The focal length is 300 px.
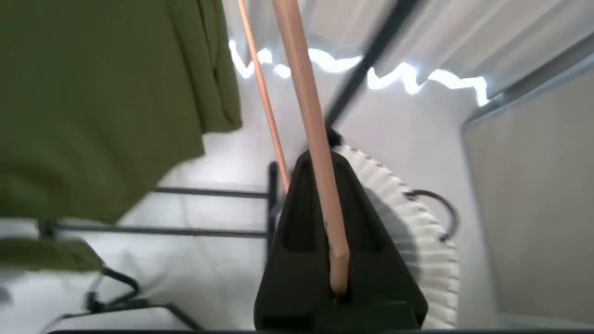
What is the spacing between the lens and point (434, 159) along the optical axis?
1415mm

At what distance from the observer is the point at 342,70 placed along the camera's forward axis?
1.376m

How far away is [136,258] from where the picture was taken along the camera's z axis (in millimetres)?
1009

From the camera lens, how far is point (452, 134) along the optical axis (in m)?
1.470

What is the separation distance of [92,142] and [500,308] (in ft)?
5.085

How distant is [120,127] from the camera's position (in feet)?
1.361

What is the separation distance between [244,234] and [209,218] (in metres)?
0.141

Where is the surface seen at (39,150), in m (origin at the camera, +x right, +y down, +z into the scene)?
(-0.289, -0.016, 0.339)

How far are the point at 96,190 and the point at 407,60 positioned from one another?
1262 millimetres

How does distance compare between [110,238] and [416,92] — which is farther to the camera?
[416,92]

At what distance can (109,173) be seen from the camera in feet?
1.507

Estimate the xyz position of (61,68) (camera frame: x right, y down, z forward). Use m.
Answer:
(-0.232, -0.097, 0.299)

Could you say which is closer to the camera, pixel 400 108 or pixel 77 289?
pixel 77 289

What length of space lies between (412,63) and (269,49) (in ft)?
2.070

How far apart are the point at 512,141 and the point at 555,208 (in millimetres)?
322

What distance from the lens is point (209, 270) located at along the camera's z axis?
1043 mm

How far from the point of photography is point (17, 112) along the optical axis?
29.3 cm

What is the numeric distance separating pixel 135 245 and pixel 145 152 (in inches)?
26.33

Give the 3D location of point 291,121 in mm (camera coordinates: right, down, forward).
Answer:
(-7, -187, 1265)

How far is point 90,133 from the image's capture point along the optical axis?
383 mm
